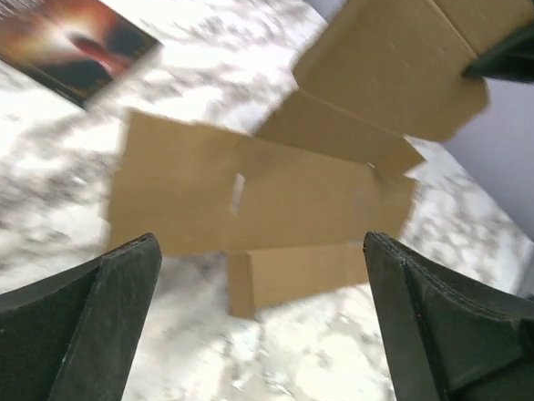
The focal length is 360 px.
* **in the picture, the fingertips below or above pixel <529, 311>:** above
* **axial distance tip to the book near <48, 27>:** 31.1 centimetres
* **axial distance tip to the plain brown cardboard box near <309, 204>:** 12.4 centimetres
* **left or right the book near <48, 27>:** left
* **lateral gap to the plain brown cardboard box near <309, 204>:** right 3.6 centimetres
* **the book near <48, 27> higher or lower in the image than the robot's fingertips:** higher
